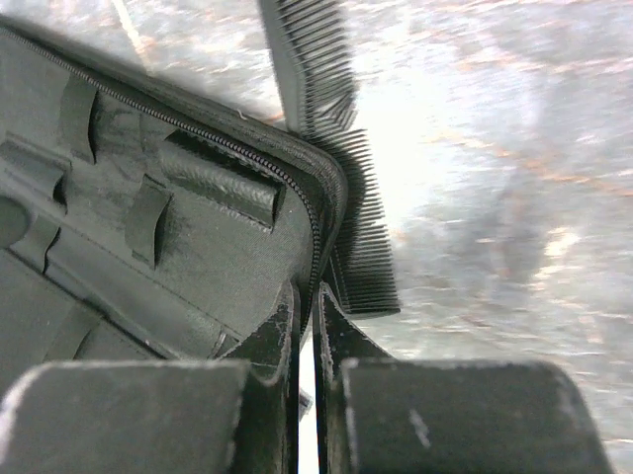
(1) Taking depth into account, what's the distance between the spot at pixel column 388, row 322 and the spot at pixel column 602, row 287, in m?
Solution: Just about 0.068 m.
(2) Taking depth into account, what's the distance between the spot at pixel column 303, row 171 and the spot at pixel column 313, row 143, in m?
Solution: Just about 0.013 m.
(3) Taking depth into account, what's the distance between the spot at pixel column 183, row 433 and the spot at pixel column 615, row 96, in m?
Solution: Just about 0.129 m.
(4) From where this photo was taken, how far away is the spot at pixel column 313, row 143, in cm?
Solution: The depth is 14.2 cm.
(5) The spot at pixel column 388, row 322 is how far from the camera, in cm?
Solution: I'd say 14.5 cm.
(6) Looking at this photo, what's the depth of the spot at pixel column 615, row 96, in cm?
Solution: Close to 10.3 cm.
